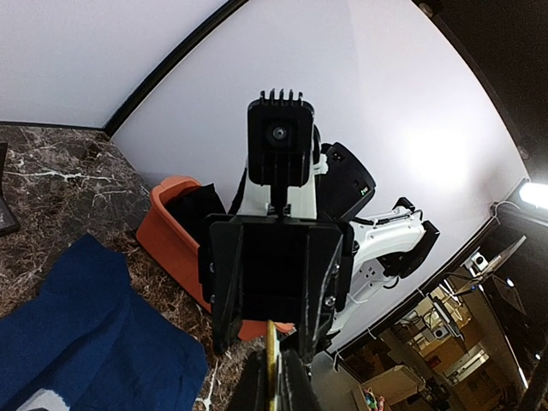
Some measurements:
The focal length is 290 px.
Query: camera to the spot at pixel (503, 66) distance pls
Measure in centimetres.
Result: approximately 153.9 centimetres
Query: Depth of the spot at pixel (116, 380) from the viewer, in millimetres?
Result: approximately 271 millimetres
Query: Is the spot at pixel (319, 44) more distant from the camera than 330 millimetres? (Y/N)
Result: Y
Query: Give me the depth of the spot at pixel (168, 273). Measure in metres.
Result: approximately 0.541 metres
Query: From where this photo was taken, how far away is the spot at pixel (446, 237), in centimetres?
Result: approximately 77.9 centimetres
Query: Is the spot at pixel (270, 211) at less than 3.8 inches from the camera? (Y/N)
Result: N
